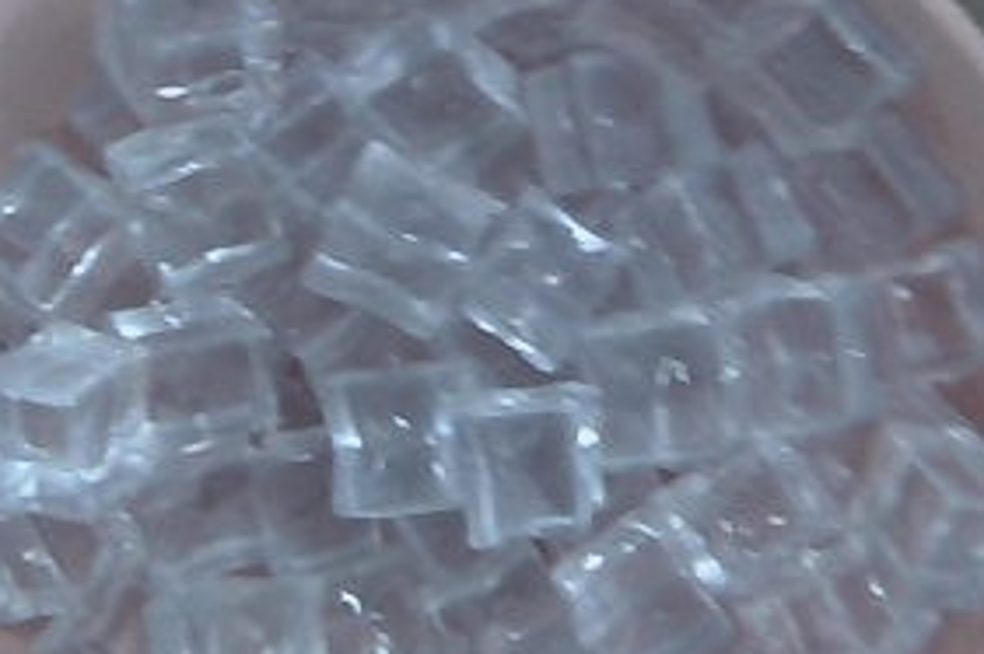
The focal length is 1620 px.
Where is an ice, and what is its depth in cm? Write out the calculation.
Pixel: (397, 243)
Endpoints: (367, 308), (433, 173)
Apparent size = sqrt((433 - 367)^2 + (308 - 173)^2) = 150 px
Actual size: about 2.5 cm
Distance from the camera = focal length * actual size / apparent size = 1620 * 2.5 / 150 = 27.0 cm
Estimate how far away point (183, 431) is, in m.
0.27
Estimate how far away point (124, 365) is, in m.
0.27
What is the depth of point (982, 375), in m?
0.27
